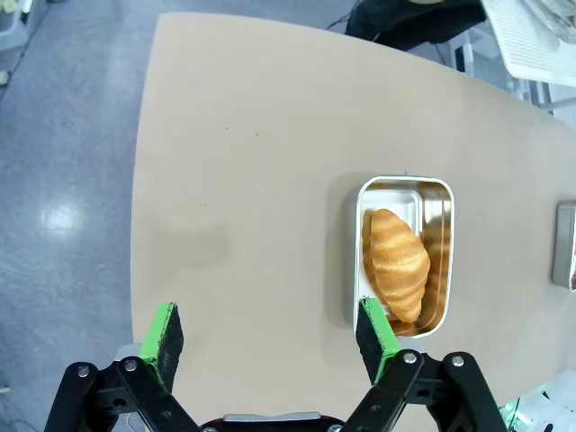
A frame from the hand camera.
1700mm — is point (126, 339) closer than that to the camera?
yes
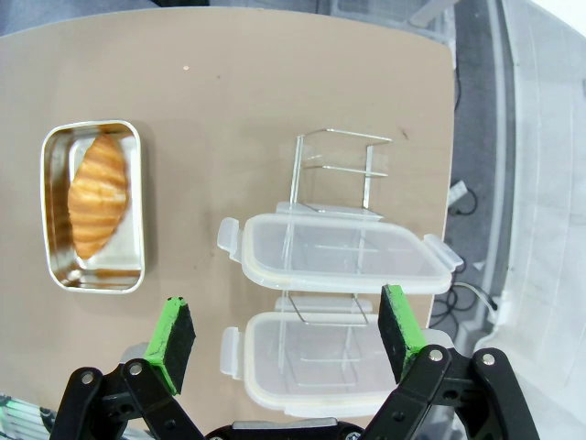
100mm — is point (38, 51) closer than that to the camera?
no
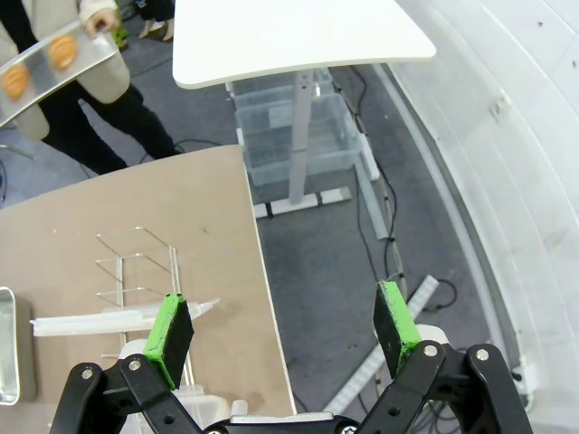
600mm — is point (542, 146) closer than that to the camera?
no
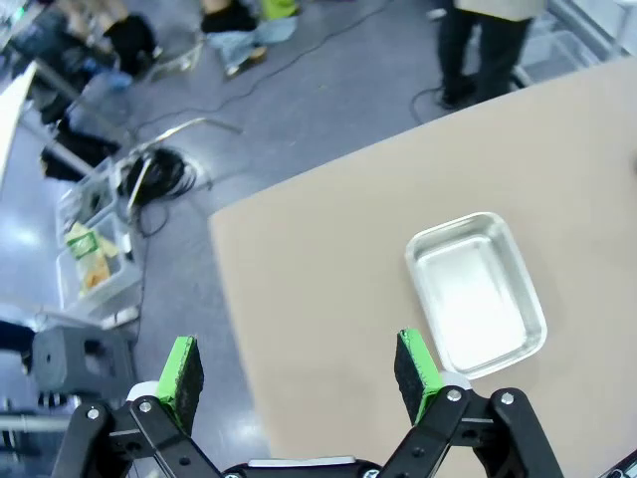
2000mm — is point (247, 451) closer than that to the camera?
yes
